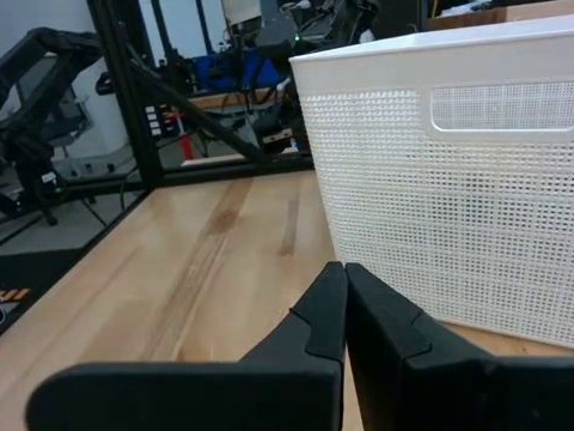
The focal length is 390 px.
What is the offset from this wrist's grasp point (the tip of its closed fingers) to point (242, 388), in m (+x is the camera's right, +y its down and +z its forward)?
(-0.023, -0.004, -0.074)

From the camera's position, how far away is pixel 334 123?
244 mm

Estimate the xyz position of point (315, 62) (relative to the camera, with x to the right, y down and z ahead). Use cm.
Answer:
(1.7, -9.1, 23.1)

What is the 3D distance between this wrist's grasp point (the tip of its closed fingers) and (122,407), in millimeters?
80

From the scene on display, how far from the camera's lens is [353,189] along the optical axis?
0.847ft

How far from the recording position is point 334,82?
0.758ft

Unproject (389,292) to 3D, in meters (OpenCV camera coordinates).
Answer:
(0.022, 0.017, 0.082)

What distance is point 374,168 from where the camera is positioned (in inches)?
9.53

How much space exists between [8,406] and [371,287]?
33.9cm

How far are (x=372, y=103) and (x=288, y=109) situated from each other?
1.271 ft

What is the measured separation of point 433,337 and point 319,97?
202 mm

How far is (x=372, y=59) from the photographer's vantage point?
0.693 feet

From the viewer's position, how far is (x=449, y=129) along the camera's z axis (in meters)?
0.206

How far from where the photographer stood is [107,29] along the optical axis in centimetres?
65.5

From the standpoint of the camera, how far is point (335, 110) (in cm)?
24.0

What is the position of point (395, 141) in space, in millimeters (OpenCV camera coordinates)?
(65, -44, 227)

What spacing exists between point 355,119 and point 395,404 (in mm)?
198

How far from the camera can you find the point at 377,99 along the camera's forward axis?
0.221 m

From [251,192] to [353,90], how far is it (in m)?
0.424
